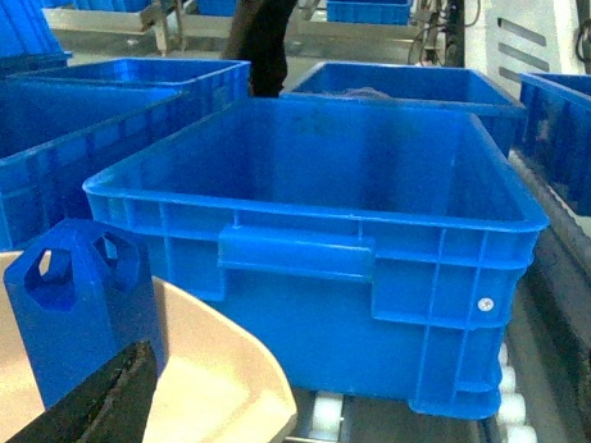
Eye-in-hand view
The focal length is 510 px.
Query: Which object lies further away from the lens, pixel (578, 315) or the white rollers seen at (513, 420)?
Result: Pixel (578, 315), it's more distant.
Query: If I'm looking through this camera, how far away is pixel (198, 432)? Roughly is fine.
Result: Depth: 233 mm.
